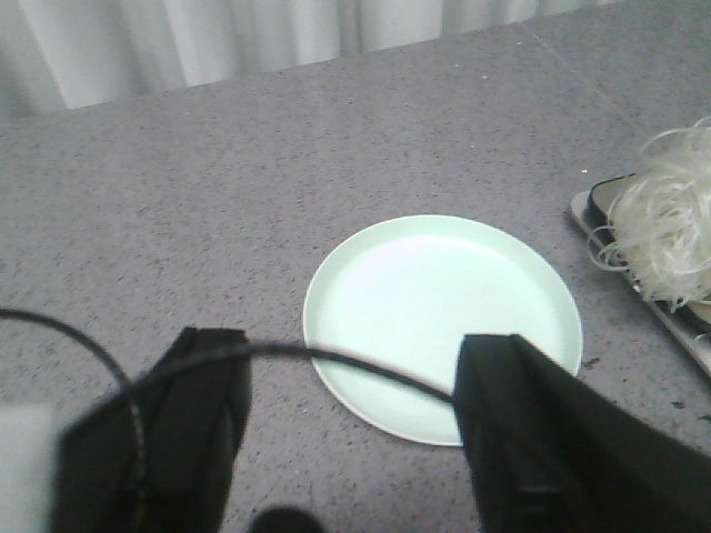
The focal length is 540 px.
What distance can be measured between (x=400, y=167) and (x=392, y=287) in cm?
14.2

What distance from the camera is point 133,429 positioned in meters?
0.076

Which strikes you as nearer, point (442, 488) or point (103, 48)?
point (442, 488)

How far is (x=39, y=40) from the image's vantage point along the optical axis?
53.0 centimetres

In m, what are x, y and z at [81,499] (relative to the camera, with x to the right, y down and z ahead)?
(-0.033, 0.031, 0.066)

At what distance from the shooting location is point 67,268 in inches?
17.07

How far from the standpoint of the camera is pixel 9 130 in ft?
1.841

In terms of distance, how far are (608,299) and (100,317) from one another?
36.7cm

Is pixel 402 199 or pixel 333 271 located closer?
pixel 333 271

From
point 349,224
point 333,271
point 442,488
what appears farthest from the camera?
point 349,224

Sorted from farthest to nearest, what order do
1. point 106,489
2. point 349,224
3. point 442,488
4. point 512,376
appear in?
1. point 349,224
2. point 442,488
3. point 512,376
4. point 106,489

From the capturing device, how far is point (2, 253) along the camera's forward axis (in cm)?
44.6

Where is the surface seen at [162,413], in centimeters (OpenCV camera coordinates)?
(-2.9, 2.6, 8.2)

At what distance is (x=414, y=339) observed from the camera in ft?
1.223

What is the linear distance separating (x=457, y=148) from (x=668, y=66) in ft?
0.902

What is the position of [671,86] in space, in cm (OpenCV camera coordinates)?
(32.7, -16.2, 57.0)

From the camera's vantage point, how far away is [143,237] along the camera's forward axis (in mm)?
453

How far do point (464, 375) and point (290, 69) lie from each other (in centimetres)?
57.6

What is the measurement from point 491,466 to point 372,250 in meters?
0.339

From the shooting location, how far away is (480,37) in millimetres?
653

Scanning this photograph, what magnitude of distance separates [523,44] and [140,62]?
43.6 centimetres

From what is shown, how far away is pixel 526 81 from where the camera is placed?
587 mm

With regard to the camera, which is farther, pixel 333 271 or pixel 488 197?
pixel 488 197
